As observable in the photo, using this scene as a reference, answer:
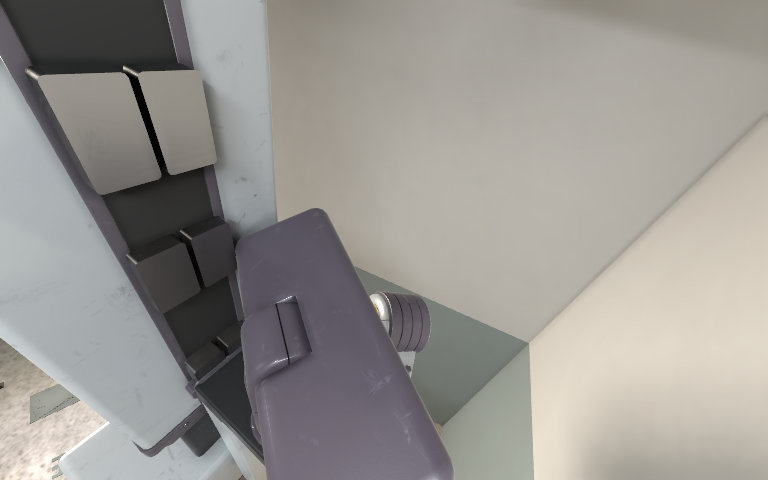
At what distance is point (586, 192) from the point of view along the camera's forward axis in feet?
2.614

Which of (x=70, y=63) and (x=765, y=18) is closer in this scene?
(x=70, y=63)

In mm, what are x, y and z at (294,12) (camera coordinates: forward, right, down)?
(813, -259, -659)

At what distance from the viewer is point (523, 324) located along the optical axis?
1148 millimetres

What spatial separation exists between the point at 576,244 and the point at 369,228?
28.60 inches

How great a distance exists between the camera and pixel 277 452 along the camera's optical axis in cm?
11.2

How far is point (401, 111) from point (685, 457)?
0.974m

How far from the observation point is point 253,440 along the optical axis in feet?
0.662

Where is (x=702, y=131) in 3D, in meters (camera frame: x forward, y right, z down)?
(0.641, 0.728, -0.248)

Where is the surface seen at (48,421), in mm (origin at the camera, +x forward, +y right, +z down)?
(1519, -1817, 983)

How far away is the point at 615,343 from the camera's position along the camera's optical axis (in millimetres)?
738

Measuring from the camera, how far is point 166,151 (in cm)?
12.7

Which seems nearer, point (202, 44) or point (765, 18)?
point (202, 44)

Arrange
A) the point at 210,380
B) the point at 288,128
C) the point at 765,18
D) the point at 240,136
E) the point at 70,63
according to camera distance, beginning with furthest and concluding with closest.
the point at 288,128
the point at 765,18
the point at 210,380
the point at 240,136
the point at 70,63

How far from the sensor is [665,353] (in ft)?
1.953

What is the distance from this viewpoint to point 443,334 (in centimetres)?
136.5

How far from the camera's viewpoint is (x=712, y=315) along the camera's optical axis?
0.536 m

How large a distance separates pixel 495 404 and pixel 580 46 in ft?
4.400

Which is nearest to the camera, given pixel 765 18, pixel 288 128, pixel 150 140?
pixel 150 140

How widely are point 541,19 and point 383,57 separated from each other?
1.286ft

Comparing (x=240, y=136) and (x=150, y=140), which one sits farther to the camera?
(x=240, y=136)

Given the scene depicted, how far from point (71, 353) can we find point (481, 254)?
1.032m

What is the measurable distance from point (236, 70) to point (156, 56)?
0.037 m
